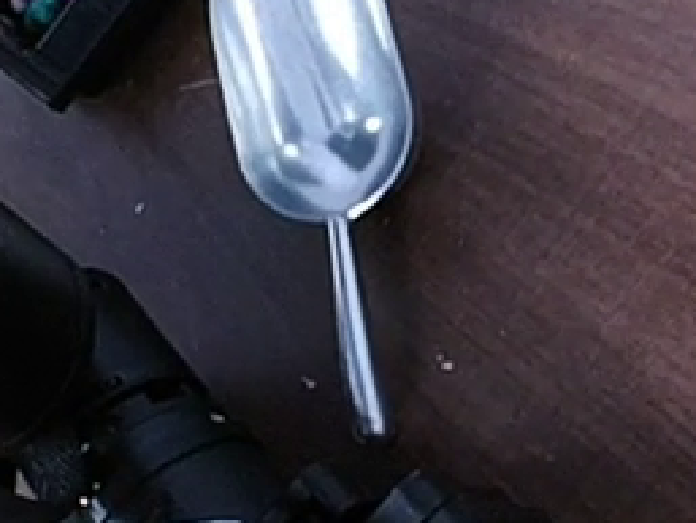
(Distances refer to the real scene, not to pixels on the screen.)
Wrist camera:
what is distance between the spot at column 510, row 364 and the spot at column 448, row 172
69 mm.
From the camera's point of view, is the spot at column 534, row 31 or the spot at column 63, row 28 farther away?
The spot at column 63, row 28.
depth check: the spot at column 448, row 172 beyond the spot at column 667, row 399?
Yes.
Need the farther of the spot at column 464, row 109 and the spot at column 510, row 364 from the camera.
The spot at column 464, row 109.
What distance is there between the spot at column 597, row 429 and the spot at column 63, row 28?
278 mm.
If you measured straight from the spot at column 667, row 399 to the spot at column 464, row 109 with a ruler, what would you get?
118 mm.
